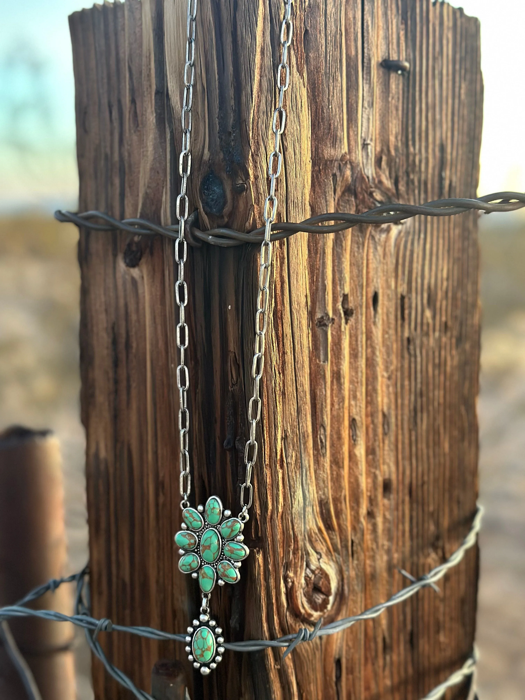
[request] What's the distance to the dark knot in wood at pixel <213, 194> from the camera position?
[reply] 42.1 cm.
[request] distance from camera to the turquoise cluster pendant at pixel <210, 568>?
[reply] 42.7 cm.
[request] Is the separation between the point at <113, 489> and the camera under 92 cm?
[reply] Yes.
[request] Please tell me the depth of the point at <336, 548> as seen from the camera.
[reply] 44.8 cm.
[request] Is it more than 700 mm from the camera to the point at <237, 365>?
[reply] No.
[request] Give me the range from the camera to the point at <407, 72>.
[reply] 45.3 cm.
